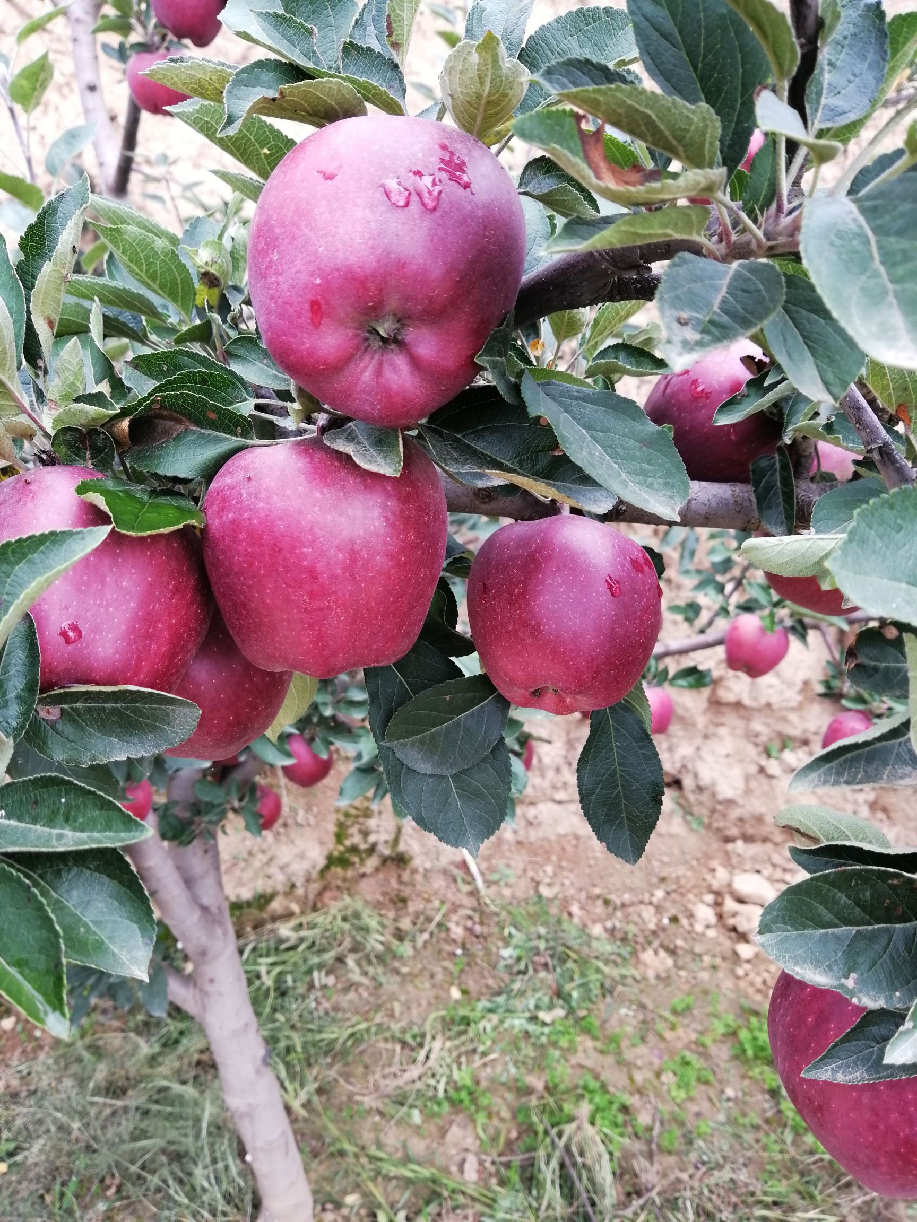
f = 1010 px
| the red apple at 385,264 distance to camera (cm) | 28.8 |
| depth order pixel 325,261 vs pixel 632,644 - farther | pixel 632,644 |
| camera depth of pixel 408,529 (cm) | 34.4 |
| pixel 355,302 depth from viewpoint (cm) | 29.5 |
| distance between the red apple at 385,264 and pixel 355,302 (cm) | 1.4 |
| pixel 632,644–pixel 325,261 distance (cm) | 20.7 |
